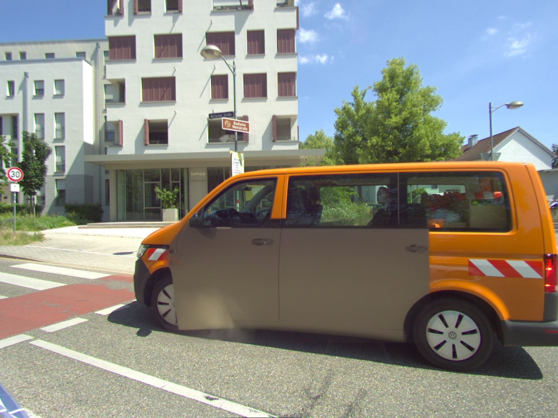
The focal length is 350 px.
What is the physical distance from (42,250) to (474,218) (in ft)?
40.7

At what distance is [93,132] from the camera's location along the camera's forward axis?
31.1 m

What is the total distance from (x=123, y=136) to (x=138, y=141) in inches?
41.4

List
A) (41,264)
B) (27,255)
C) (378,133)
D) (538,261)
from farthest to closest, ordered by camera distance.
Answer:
(378,133) > (27,255) > (41,264) > (538,261)

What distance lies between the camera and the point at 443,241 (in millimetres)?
3184

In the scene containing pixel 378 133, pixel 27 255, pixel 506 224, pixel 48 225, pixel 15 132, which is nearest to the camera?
pixel 506 224

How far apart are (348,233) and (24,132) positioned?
118 feet

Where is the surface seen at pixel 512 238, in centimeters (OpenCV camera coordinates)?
(199, 25, 307)

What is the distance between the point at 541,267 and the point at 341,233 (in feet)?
5.45

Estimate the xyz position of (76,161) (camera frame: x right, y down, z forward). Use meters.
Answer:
(-17.69, -4.08, 29.70)

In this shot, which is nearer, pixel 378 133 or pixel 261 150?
pixel 261 150

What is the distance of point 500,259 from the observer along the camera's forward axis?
3.08 metres

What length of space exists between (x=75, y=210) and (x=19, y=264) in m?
18.8

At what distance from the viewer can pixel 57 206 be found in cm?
2981

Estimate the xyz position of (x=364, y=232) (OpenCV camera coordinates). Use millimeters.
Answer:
(824, 218, 3400)

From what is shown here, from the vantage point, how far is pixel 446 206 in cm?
335

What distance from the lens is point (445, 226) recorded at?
316 cm

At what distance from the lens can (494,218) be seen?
3.41 meters

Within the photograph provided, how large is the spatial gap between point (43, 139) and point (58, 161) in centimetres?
233

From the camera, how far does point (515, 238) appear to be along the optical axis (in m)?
3.06

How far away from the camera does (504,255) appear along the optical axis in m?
3.07

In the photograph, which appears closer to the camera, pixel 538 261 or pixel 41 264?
pixel 538 261
